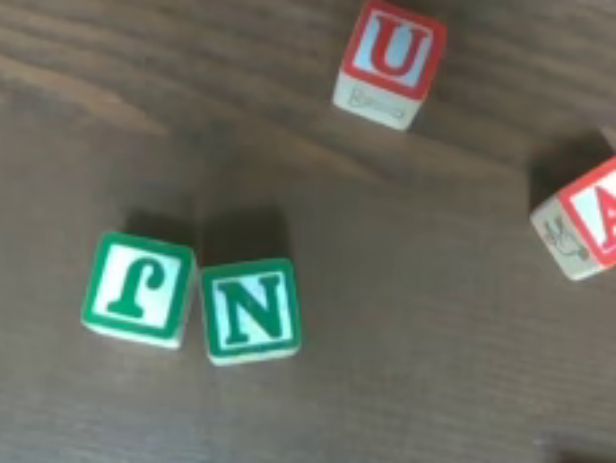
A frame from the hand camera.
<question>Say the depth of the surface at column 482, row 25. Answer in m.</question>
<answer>about 0.334 meters</answer>
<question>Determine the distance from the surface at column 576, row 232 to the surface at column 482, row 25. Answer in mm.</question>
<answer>about 93 millimeters</answer>
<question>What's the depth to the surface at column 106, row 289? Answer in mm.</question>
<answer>about 272 millimeters</answer>
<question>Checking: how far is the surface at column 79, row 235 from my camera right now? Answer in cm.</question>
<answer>about 30.5 centimeters</answer>
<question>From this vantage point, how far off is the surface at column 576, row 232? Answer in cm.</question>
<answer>about 28.9 centimeters</answer>
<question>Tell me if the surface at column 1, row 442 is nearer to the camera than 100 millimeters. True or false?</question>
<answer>false</answer>
